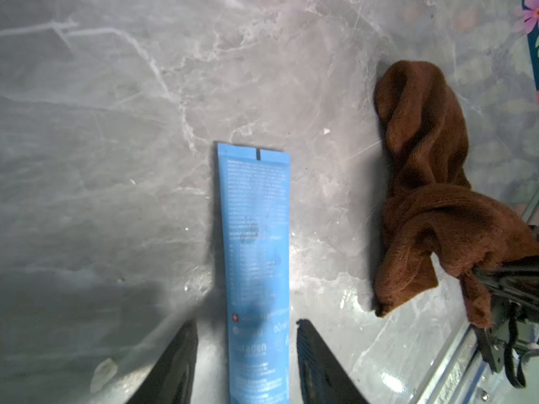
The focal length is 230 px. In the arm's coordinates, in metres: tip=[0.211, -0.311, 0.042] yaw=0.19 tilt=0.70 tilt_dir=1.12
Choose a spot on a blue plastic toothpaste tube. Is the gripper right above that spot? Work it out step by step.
Blue plastic toothpaste tube: at (254, 170)
Where the gripper would land: (236, 313)
Offset right in the image: about 0.009 m
Offset up in the image: about 0.068 m
Image right, in the arm's axes = (cos(yaw), sin(yaw)) = (cos(0.19), sin(0.19)) = (0.982, 0.189)
Image up, in the arm's axes = (-sin(yaw), cos(yaw)) = (-0.189, 0.982)
Move = offset right * image right + offset up * image up = 0.009 * (0.982, 0.189) + 0.068 * (-0.189, 0.982) = (-0.004, 0.068) m
Target = tip + move = (0.211, -0.311) + (-0.004, 0.068) = (0.207, -0.243) m
Distance to move = sqrt((-0.004)^2 + 0.068^2) = 0.068 m
Lined up (within 0.02 m)? 0.068 >= 0.02, so no
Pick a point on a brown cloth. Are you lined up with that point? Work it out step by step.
Brown cloth: at (440, 217)
Where the gripper would land: (236, 313)
Offset right in the image: about 0.130 m
Offset up in the image: about 0.044 m
Image right, in the arm's axes = (cos(yaw), sin(yaw)) = (cos(0.19), sin(0.19)) = (0.982, 0.189)
Image up, in the arm's axes = (-sin(yaw), cos(yaw)) = (-0.189, 0.982)
Move = offset right * image right + offset up * image up = 0.130 * (0.982, 0.189) + 0.044 * (-0.189, 0.982) = (0.119, 0.068) m
Target = tip + move = (0.211, -0.311) + (0.119, 0.068) = (0.330, -0.243) m
Distance to move = sqrt(0.119^2 + 0.068^2) = 0.137 m
Lined up (within 0.02 m)? 0.137 >= 0.02, so no
